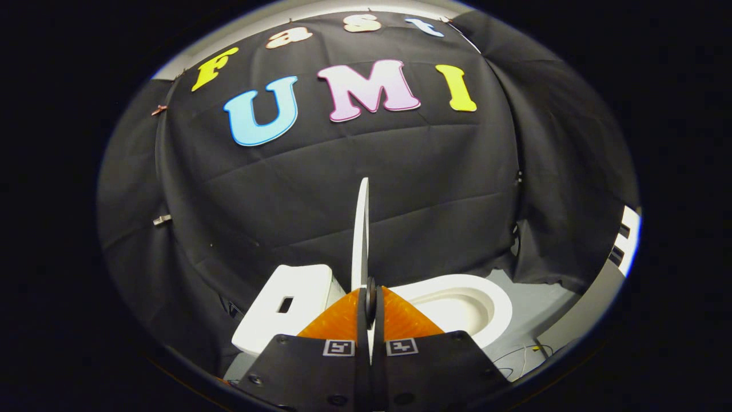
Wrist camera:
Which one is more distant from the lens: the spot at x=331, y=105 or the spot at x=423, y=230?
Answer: The spot at x=423, y=230.
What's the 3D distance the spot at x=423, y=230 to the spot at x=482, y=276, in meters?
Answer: 0.55 m.
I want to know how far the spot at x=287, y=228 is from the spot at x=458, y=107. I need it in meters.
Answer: 0.94 m.
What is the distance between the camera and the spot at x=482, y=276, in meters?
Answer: 0.90 m.
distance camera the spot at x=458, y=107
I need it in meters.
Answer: 0.64 m.
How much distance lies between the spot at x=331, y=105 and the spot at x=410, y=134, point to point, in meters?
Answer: 0.33 m.
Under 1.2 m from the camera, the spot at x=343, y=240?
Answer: Yes.
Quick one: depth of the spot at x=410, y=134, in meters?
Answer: 0.66 m.
